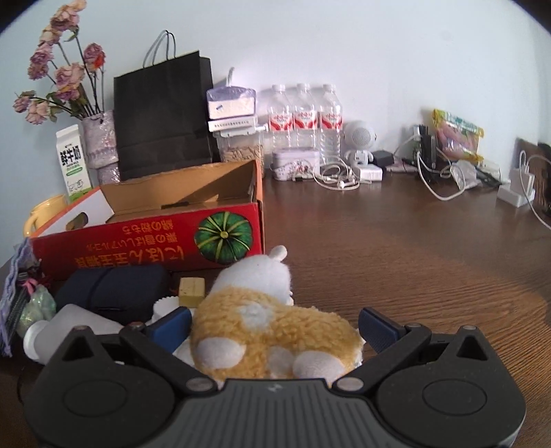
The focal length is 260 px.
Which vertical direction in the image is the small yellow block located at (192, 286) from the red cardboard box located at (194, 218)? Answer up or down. Down.
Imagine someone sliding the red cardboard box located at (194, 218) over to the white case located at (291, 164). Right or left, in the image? Right.
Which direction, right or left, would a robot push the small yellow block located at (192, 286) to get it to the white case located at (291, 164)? Right.
